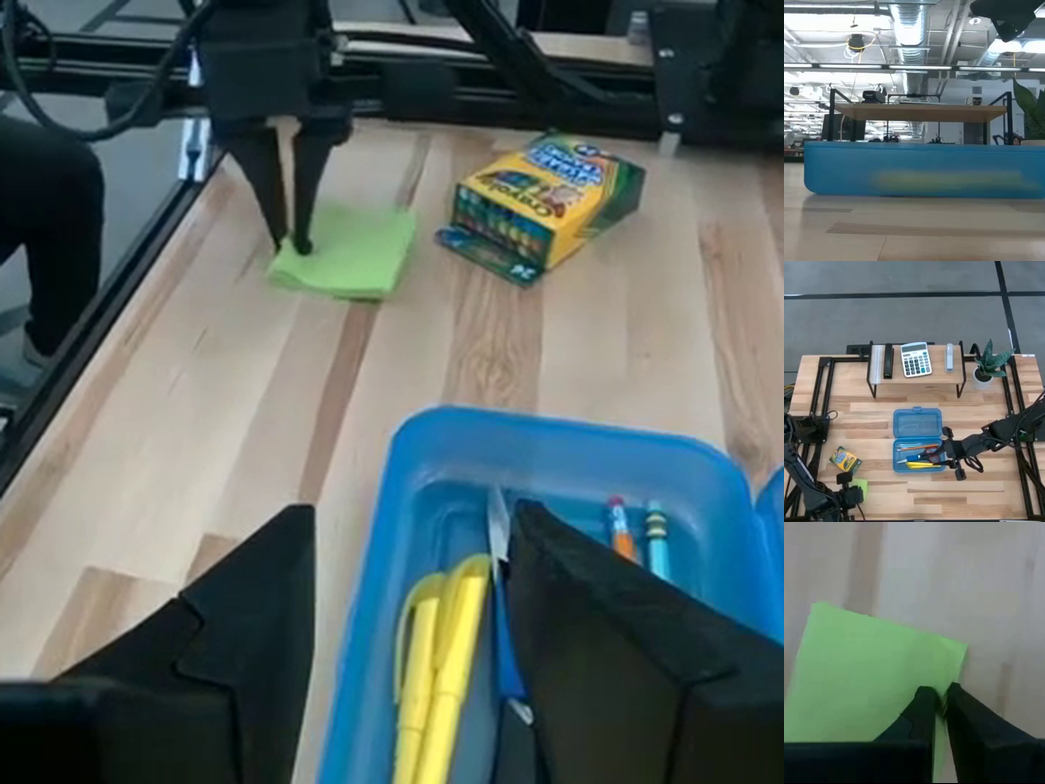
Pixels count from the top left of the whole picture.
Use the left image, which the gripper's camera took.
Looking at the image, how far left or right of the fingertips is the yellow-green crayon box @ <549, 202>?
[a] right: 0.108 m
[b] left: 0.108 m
a
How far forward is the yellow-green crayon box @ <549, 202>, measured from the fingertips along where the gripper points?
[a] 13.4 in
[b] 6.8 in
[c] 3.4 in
a
